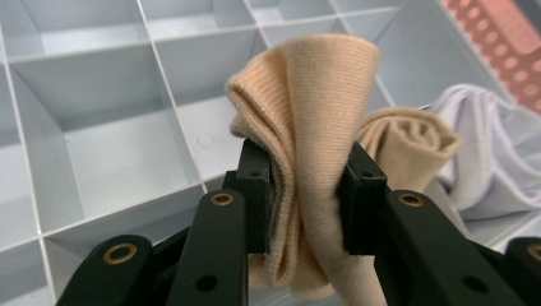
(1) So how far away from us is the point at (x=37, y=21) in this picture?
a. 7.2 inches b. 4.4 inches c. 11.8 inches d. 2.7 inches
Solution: a
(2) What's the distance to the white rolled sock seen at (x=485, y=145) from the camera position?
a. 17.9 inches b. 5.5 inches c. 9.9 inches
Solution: b
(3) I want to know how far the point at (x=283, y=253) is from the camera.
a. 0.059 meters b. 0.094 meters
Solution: b
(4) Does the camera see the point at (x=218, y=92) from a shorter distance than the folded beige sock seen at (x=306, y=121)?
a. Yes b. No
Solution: b
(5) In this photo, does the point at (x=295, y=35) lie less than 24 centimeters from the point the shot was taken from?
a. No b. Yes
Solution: b
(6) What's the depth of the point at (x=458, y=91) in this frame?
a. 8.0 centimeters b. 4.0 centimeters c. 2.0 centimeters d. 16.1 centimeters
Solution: d
